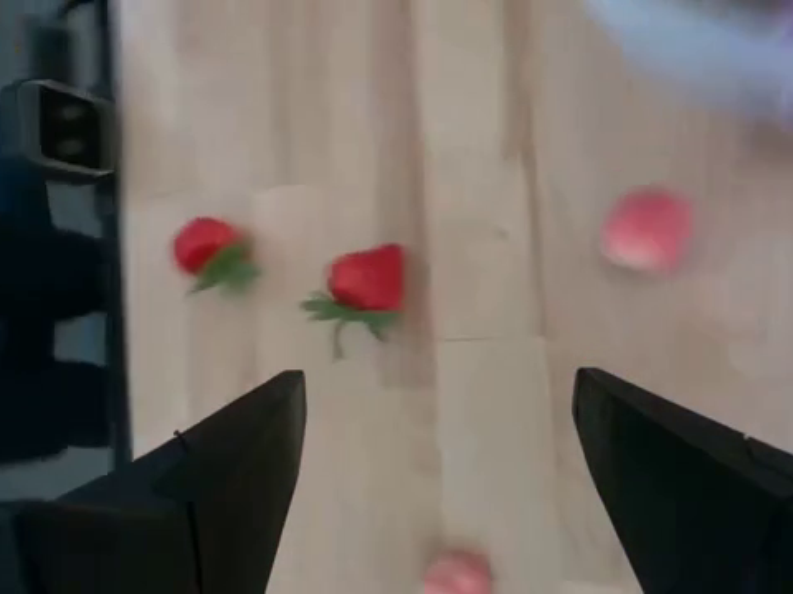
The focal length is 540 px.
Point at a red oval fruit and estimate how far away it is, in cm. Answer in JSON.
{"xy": [646, 228], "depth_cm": 17.8}
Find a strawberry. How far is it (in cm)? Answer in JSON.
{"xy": [364, 282], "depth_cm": 22.0}
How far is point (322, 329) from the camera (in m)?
0.258
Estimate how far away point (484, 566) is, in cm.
22.6
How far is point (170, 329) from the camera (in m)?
0.296
